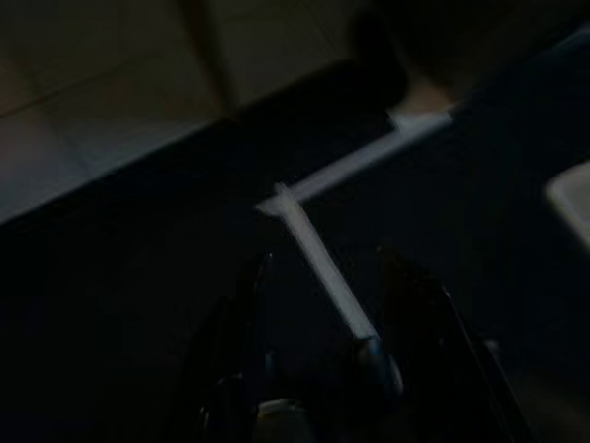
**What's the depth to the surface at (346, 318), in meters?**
Approx. 0.668 m.

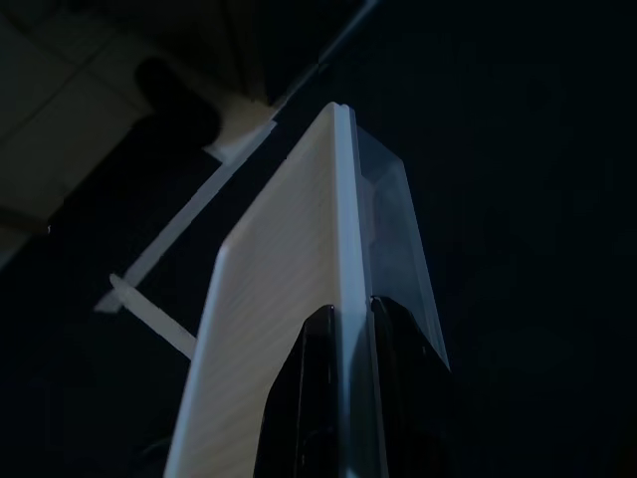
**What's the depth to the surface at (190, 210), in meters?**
Approx. 0.734 m.

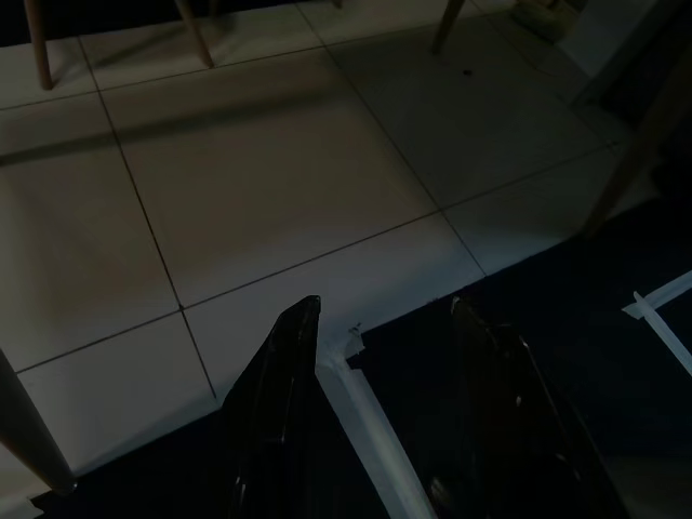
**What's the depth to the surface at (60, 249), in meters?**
Approx. 0.785 m.

